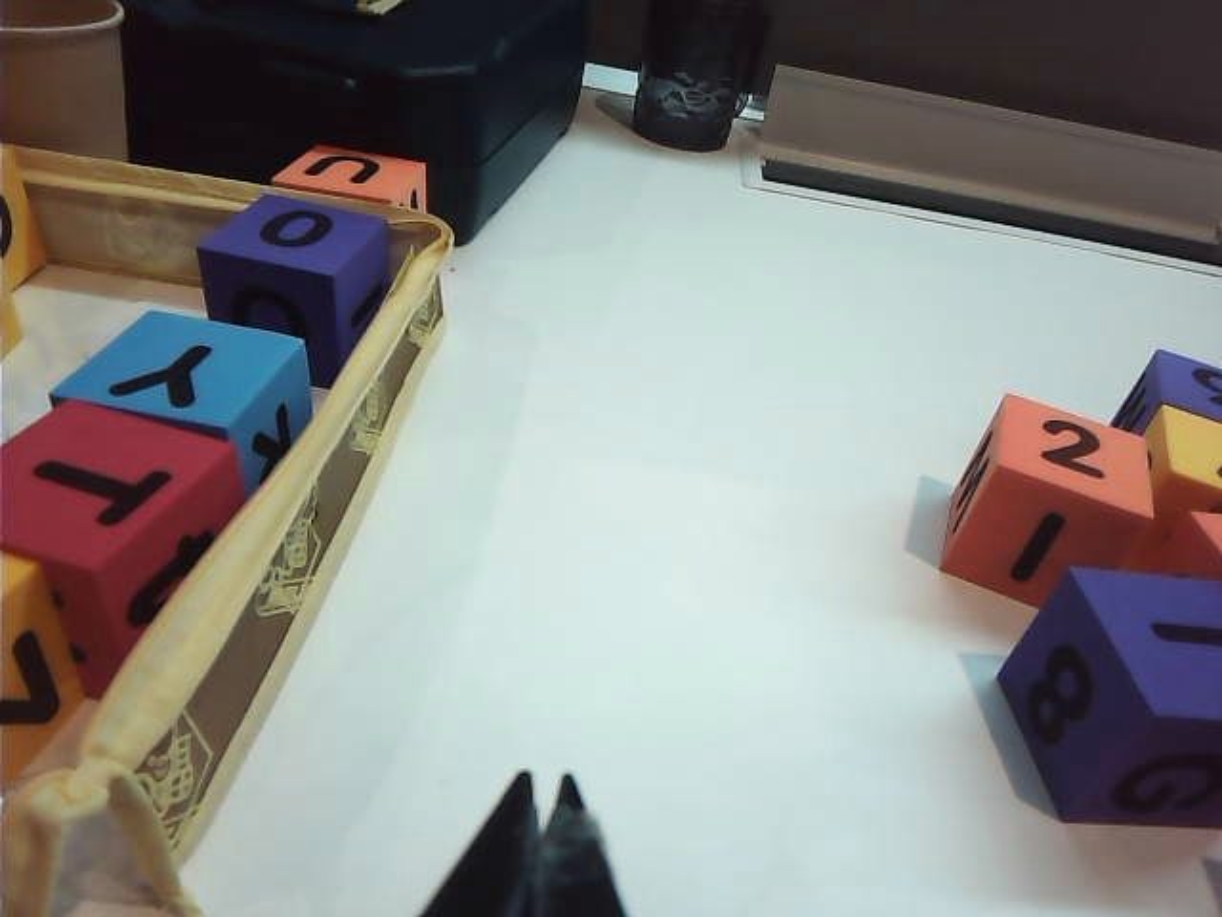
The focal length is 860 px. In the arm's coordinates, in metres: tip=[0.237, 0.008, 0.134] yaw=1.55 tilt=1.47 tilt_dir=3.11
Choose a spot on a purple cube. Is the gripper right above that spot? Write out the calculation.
Purple cube: at (1180, 383)
Where the gripper would land: below the image
Error right in the image ≈ 0.239 m
Error up in the image ≈ 0.250 m
Image right, in the arm's axes = (cos(yaw), sin(yaw)) = (cos(1.55), sin(1.55)) = (0.021, 1.000)
Image up, in the arm's axes = (-sin(yaw), cos(yaw)) = (-1.000, 0.021)
Move = error right × image right + error up × image up = 0.239 × (0.021, 1.000) + 0.250 × (-1.000, 0.021) = (-0.245, 0.244) m
Target = tip + move = (0.237, 0.008) + (-0.245, 0.244) = (-0.008, 0.252) m
Length of the move = √((-0.245)² + 0.244²) = 0.346 m
Lined up (within 0.02 m)? 0.346 ≥ 0.02, so no
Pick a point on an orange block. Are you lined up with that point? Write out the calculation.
Orange block: at (1051, 497)
Where the gripper would land: below the image
Error right in the image ≈ 0.155 m
Error up in the image ≈ 0.169 m
Image right, in the arm's axes = (cos(yaw), sin(yaw)) = (cos(1.55), sin(1.55)) = (0.021, 1.000)
Image up, in the arm's axes = (-sin(yaw), cos(yaw)) = (-1.000, 0.021)
Move = error right × image right + error up × image up = 0.155 × (0.021, 1.000) + 0.169 × (-1.000, 0.021) = (-0.166, 0.159) m
Target = tip + move = (0.237, 0.008) + (-0.166, 0.159) = (0.071, 0.167) m
Length of the move = √((-0.166)² + 0.159²) = 0.230 m
Lined up (within 0.02 m)? 0.230 ≥ 0.02, so no
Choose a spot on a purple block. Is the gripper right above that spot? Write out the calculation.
Purple block: at (1110, 679)
Where the gripper would land: below the image
Error right in the image ≈ 0.143 m
Error up in the image ≈ 0.097 m
Image right, in the arm's axes = (cos(yaw), sin(yaw)) = (cos(1.55), sin(1.55)) = (0.021, 1.000)
Image up, in the arm's axes = (-sin(yaw), cos(yaw)) = (-1.000, 0.021)
Move = error right × image right + error up × image up = 0.143 × (0.021, 1.000) + 0.097 × (-1.000, 0.021) = (-0.094, 0.145) m
Target = tip + move = (0.237, 0.008) + (-0.094, 0.145) = (0.143, 0.153) m
Length of the move = √((-0.094)² + 0.145²) = 0.173 m
Lined up (within 0.02 m)? 0.173 ≥ 0.02, so no
